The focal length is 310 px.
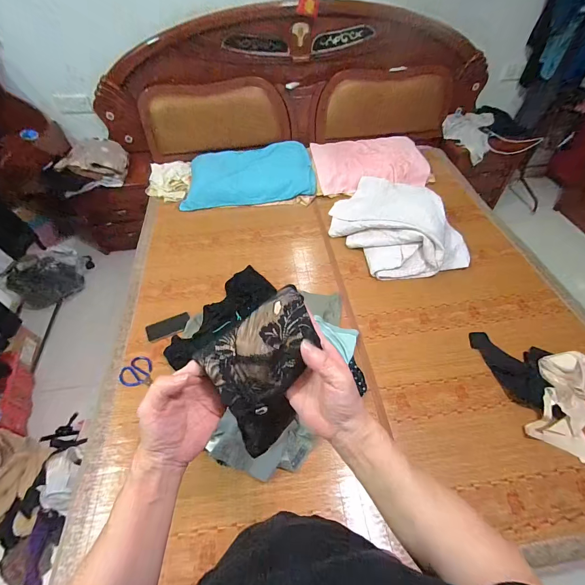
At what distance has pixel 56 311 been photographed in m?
1.668

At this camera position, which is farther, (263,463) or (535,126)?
(535,126)

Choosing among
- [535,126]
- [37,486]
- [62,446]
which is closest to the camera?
[37,486]

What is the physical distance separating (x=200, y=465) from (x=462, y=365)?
0.872 metres

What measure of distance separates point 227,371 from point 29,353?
1.620m

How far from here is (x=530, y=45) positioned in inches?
64.85

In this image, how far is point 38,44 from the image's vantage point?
5.191 ft

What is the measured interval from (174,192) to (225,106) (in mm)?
614

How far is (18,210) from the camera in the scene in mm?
1626

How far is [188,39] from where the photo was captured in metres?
1.589

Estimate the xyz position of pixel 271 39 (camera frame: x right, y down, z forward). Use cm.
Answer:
(-10.9, -129.6, 157.9)

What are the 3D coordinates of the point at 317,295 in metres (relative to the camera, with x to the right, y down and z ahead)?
(0.099, 0.012, 1.210)

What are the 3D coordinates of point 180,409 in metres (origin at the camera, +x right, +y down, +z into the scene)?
(-0.124, 0.130, 0.342)

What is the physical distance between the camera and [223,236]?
1493 mm

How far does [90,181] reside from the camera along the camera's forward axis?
1583 mm

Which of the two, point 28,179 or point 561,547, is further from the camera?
point 28,179

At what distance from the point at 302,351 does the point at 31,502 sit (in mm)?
1397

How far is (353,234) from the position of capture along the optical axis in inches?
55.78

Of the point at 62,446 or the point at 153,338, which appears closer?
the point at 153,338

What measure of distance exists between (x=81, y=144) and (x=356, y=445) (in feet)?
6.465

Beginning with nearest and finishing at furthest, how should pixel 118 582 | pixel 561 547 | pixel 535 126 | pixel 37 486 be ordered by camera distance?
pixel 118 582 < pixel 561 547 < pixel 37 486 < pixel 535 126

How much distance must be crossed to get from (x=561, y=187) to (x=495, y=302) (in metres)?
1.365

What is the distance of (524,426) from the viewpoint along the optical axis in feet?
2.996
